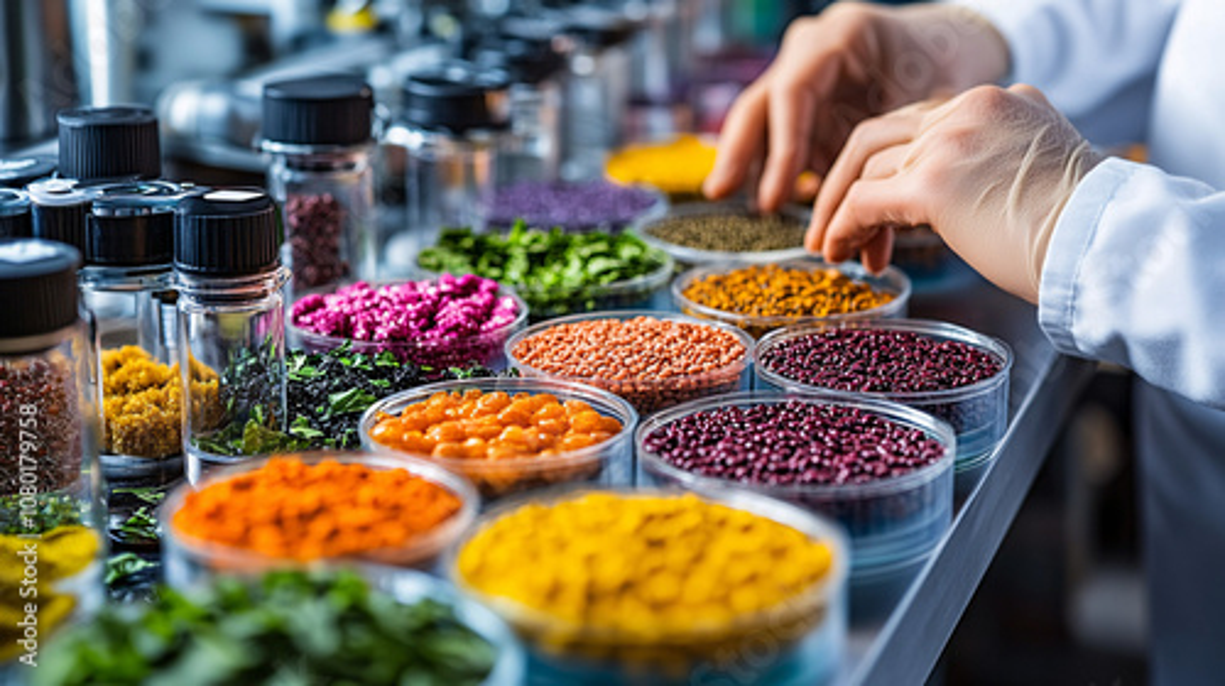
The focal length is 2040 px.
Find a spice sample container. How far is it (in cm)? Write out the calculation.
Position in the image: (817, 464)
Opposite edges: (643, 422), (951, 498)
Apparent size = sqrt((951 - 643)^2 + (498 - 422)^2) = 317 px
True size: about 9.0 cm
Depth = focal length * true size / apparent size = 2040 * 9.0 / 317 = 57.9 cm
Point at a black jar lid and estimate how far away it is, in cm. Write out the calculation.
Position in the image: (319, 111)
Opposite edges: (263, 116), (373, 109)
Apparent size = sqrt((373 - 263)^2 + (116 - 109)^2) = 110 px
True size: about 3.9 cm
Depth = focal length * true size / apparent size = 2040 * 3.9 / 110 = 72.3 cm
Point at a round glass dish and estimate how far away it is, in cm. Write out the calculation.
Position in the image: (853, 503)
Opposite edges: (638, 429), (951, 510)
Apparent size = sqrt((951 - 638)^2 + (510 - 429)^2) = 323 px
True size: about 8.9 cm
Depth = focal length * true size / apparent size = 2040 * 8.9 / 323 = 56.2 cm
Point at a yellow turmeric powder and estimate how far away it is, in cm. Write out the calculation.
Position in the image: (648, 572)
Opposite edges: (456, 567), (824, 576)
Apparent size = sqrt((824 - 456)^2 + (576 - 567)^2) = 368 px
True size: about 8.9 cm
Depth = focal length * true size / apparent size = 2040 * 8.9 / 368 = 49.3 cm
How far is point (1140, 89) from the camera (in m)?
0.914
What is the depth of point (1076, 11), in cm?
88.8
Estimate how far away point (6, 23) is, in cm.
79.6
